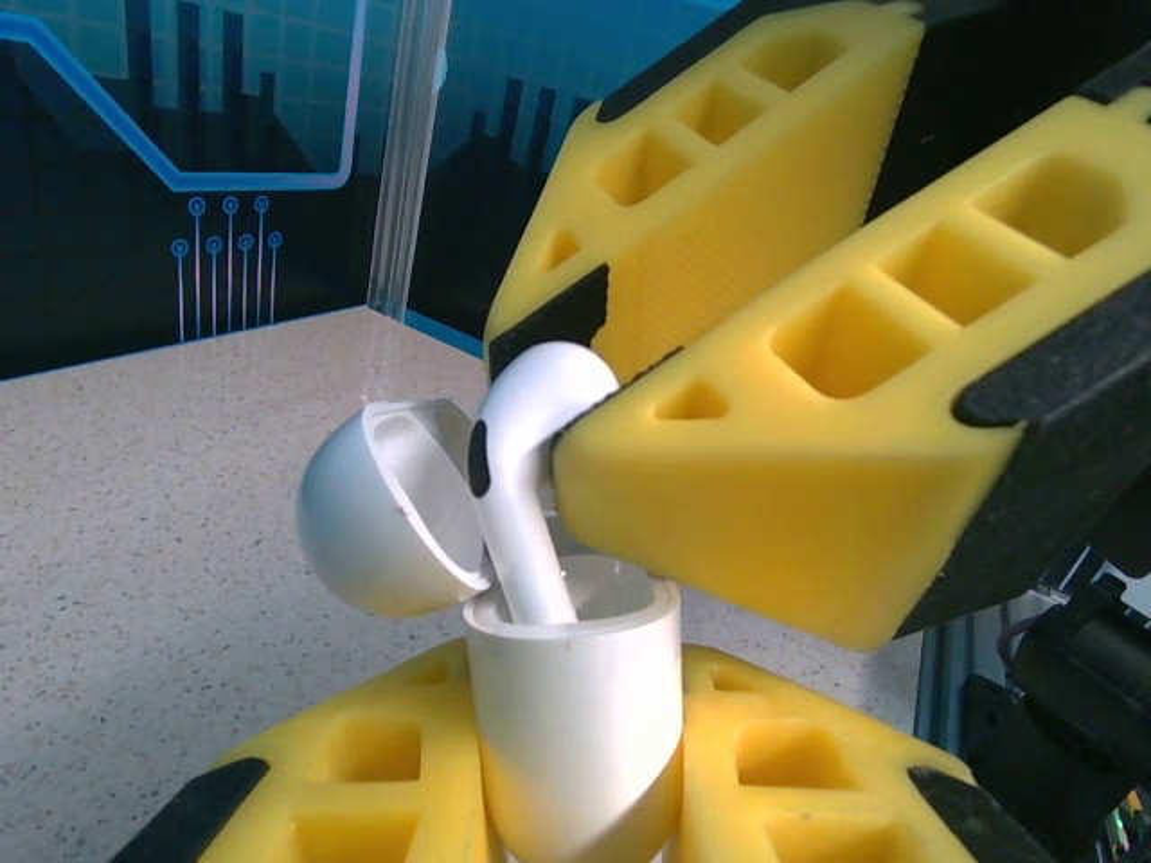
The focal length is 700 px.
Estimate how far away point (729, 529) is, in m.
0.07
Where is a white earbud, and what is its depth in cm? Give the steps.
Position in the image: (558, 378)
Edges: (509, 610), (556, 343)
Apparent span = sqrt((556 - 509)**2 + (610 - 343)**2) = 271 px
Physical span ~ 2.7 cm
Distance = focal length * physical span / apparent span = 700 * 2.7 / 271 = 7.0 cm
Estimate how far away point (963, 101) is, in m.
0.09
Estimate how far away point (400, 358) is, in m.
0.77
